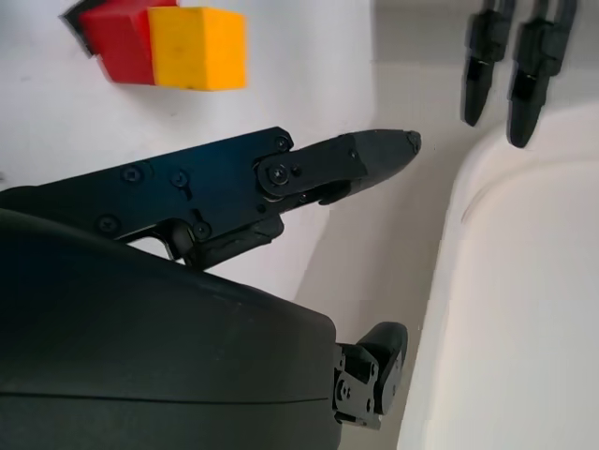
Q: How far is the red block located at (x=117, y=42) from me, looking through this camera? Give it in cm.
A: approximately 25.5 centimeters
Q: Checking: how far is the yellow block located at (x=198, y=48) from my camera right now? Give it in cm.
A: approximately 23.7 centimeters
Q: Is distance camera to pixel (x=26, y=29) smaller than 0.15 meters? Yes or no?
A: no
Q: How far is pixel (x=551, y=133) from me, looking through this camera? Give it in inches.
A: approximately 29.4 inches
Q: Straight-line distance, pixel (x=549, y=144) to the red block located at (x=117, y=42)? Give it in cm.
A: approximately 81.1 centimeters
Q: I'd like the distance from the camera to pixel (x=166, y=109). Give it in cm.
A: approximately 34.7 centimeters
